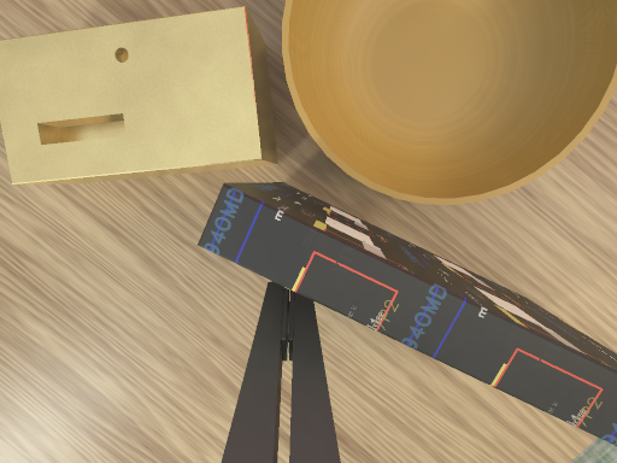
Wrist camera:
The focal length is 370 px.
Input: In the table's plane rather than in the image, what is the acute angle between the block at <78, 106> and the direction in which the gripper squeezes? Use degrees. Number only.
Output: 5
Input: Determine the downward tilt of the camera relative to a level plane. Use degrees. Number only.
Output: 81
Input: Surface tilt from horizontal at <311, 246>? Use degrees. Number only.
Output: 0
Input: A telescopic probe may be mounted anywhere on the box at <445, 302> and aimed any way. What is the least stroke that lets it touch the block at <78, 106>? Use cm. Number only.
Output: 1.1
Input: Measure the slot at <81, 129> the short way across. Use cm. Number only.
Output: 1.0
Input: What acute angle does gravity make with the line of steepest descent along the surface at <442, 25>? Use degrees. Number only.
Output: 90
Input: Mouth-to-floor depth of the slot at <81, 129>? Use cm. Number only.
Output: 1.4
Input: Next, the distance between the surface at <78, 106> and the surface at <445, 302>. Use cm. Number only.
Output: 17.6
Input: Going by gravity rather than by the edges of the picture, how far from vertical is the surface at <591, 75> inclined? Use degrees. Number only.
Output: 25
